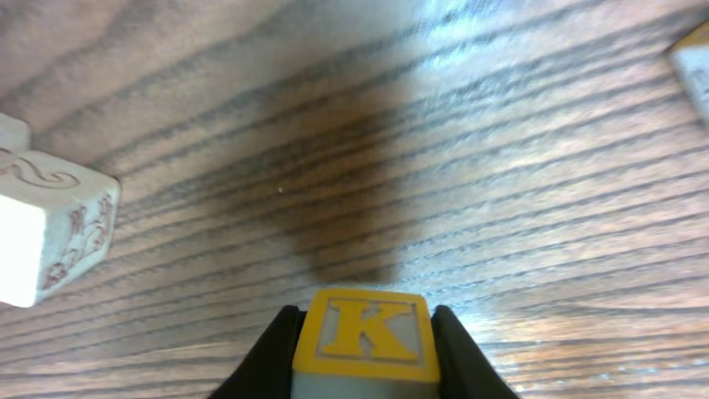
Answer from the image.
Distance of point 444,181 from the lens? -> 111 millimeters.
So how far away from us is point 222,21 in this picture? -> 99 millimeters.
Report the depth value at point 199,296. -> 126 millimeters.
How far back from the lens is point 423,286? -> 122 millimeters.
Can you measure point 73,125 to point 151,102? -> 27 millimeters.
